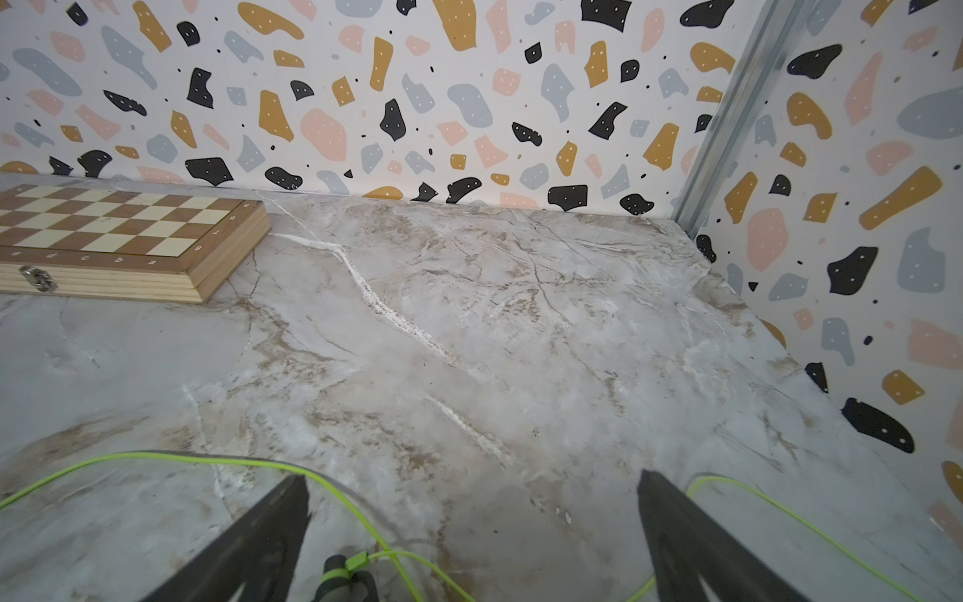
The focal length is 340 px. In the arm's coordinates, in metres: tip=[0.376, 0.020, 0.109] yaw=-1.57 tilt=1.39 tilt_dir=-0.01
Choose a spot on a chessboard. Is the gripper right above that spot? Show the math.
Chessboard: pixel (102, 243)
Spot straight below the gripper: (459, 599)
Gap right in the image ≈ -0.306 m
Gap up in the image ≈ 0.197 m
Image right, in the arm's axes = (cos(yaw), sin(yaw)) = (cos(-1.57), sin(-1.57)) = (0.001, -1.000)
Image up, in the arm's axes = (-sin(yaw), cos(yaw)) = (1.000, 0.001)
Move = gap right · image right + gap up · image up = -0.306 · (0.001, -1.000) + 0.197 · (1.000, 0.001) = (0.197, 0.306) m
Target = tip + move = (0.376, 0.020) + (0.197, 0.306) = (0.573, 0.326) m
Length of the move = √(0.197² + 0.306²) = 0.364 m
Lined up (within 0.02 m)? 0.364 ≥ 0.02, so no
